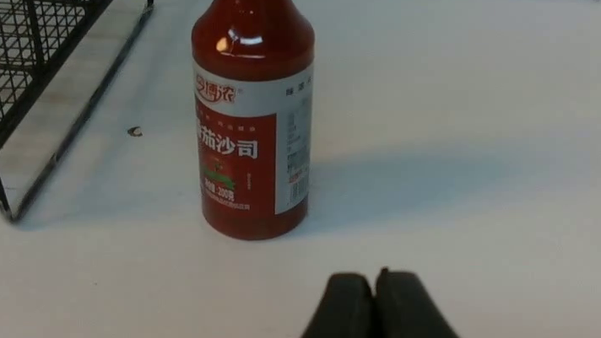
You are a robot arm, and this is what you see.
[request] Order the spot at [509, 333] and the spot at [42, 73] by distance to the camera: which is closest? Return JSON.
[reply] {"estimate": "spot at [509, 333]"}
[request] So how far is the spot at [356, 86] from the spot at [98, 312] in cm? A rough figure will do. Return JSON.
[reply] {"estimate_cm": 21}
[request] I'd like to know the distance between the spot at [42, 73] and the spot at [284, 113]. (in cm) A rough figure will do. Return JSON.
[reply] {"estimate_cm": 15}
[request] Checking: how far is the spot at [98, 312] from my camera right now in cm? A rough figure will do. Return JSON.
[reply] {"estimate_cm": 33}
[request] Okay, how far behind the spot at [284, 113] does the spot at [331, 147] sit in cm? A rough figure will do. Return JSON.
[reply] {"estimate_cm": 10}
[request] Find the depth of the spot at [479, 151]. (in cm) A rough figure will do. Return JSON.
[reply] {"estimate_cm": 41}
[request] Does the spot at [356, 86] sit beyond the 110 centimeters mark from the camera? Return JSON.
[reply] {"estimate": false}
